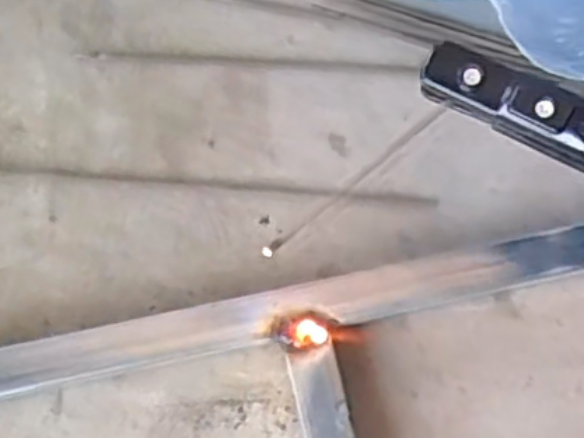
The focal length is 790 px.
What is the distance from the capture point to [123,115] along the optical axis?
0.47 meters

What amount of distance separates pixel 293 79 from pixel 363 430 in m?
0.21

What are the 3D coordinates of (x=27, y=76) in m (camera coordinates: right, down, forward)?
(-0.162, -0.087, 0.482)

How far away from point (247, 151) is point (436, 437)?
0.636 ft

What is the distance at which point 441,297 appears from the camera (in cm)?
42.5

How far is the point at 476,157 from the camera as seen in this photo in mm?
462

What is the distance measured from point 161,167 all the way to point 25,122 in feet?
0.29

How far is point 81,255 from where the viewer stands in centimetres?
45.0

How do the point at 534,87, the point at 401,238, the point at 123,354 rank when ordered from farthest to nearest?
the point at 401,238
the point at 123,354
the point at 534,87

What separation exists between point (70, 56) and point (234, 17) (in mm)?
104

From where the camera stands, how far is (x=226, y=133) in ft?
1.55

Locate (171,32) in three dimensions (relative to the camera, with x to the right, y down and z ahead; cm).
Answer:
(-7.4, -11.5, 48.7)

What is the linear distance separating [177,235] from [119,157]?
0.194 ft

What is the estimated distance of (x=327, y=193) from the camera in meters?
0.46

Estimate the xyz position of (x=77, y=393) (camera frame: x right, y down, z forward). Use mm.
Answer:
(-117, 96, 429)

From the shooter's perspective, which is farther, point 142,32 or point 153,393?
point 142,32

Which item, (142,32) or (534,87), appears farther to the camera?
(142,32)

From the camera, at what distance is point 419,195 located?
461 mm

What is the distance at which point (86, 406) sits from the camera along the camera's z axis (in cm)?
42.8

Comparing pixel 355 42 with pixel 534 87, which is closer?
pixel 534 87

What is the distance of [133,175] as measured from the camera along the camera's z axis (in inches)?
18.20

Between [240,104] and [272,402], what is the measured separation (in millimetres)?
177

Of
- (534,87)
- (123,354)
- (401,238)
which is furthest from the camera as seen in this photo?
(401,238)
